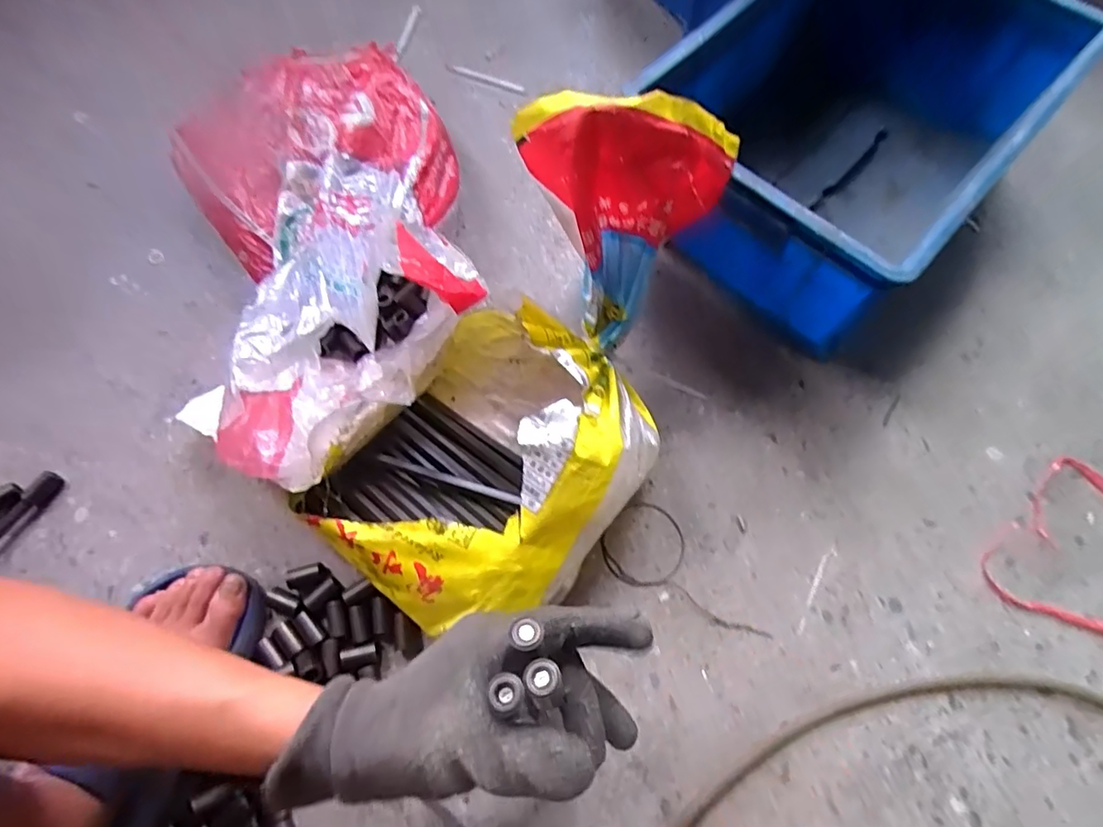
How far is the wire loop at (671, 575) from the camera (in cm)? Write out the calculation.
Edges: (631, 501), (770, 638)
True span ~ 17.3 cm
Apparent span = sqrt((770 - 631)**2 + (638 - 501)**2) = 195 px
Focal length ~ 550 px
Distance = focal length * true span / apparent span = 550 * 17.3 / 195 = 48.8 cm
